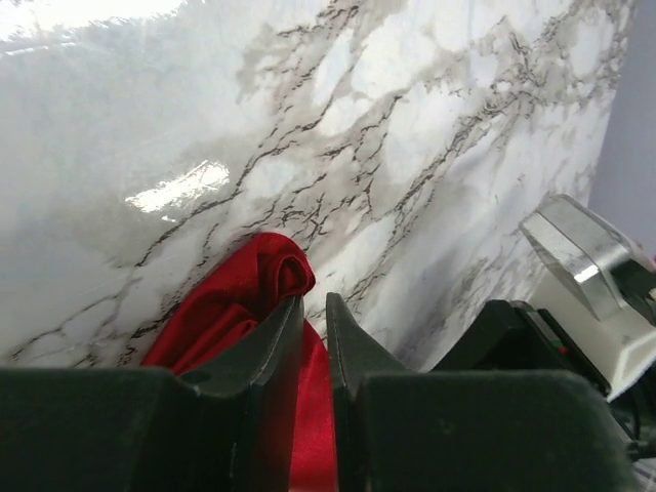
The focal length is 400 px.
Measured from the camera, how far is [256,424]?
6.4cm

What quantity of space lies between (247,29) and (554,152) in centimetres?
32.3

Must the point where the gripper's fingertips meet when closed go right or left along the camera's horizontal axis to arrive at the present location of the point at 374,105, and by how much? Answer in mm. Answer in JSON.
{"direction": "right", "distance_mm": 24}

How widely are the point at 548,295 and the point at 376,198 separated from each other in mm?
101

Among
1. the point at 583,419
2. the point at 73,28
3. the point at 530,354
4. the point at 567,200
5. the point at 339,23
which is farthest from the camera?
the point at 530,354

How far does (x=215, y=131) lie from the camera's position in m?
0.114

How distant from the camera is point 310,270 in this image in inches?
5.95

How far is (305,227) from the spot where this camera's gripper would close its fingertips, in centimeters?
2.8

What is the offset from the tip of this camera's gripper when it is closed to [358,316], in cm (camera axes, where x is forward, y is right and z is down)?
(5.1, 2.0, 1.4)

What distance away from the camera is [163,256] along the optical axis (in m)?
0.115

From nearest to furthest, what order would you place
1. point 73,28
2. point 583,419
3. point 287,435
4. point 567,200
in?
point 583,419
point 73,28
point 287,435
point 567,200

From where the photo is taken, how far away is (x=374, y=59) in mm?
152

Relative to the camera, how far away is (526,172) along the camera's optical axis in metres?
0.312

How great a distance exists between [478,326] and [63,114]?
0.632 ft

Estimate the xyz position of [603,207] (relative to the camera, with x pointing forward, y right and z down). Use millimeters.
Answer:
(526, 361, -58)

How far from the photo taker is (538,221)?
0.561 feet

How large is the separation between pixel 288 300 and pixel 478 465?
0.350ft

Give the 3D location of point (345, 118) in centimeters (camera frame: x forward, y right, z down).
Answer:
(15.0, 0.6, -5.0)

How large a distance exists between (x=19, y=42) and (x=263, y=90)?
60 millimetres

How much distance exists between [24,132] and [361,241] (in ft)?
0.419

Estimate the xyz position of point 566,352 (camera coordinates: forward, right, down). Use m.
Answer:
(0.181, 0.107, 0.046)

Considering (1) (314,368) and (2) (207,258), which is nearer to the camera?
(2) (207,258)

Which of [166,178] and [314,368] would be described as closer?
[166,178]

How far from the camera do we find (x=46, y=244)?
93mm

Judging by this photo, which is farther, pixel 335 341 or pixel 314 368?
pixel 314 368

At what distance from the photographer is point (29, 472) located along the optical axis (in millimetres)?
29

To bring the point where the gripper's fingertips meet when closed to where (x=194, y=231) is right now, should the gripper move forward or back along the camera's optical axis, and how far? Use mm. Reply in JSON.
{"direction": "back", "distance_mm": 30}
